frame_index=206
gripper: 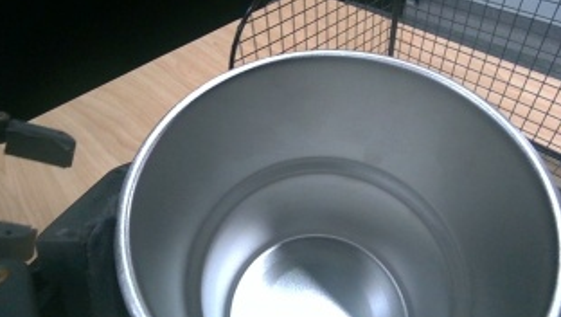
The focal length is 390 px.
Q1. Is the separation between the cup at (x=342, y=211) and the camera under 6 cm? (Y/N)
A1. N.

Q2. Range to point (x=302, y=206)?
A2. 11.0 cm.

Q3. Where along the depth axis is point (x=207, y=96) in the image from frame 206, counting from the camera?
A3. 7.7 cm.

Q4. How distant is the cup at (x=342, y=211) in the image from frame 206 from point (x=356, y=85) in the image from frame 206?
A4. 4.2 cm.

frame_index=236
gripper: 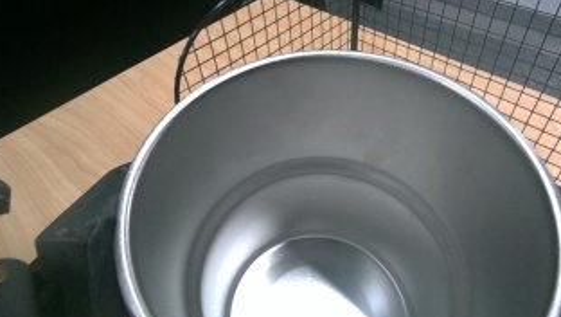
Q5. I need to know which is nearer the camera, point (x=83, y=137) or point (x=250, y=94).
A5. Point (x=250, y=94).

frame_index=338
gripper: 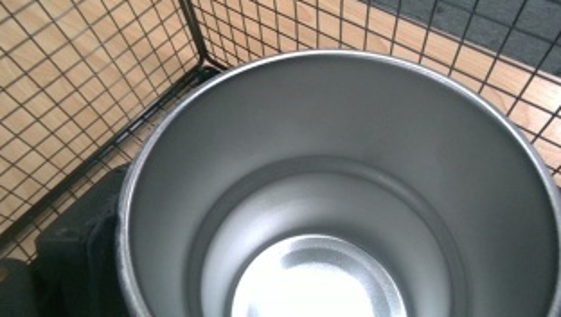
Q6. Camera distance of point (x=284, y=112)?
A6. 9.1 cm.

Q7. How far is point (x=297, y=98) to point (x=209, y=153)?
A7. 2.3 cm.

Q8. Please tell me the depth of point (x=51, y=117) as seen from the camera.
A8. 27.4 cm.

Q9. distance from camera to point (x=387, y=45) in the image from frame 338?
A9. 28.4 cm.

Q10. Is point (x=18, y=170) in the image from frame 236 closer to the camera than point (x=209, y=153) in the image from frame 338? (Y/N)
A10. N.

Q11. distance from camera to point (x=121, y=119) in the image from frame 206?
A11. 43.8 cm.

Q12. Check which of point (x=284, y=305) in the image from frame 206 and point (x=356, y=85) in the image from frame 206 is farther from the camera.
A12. Point (x=284, y=305) in the image from frame 206.

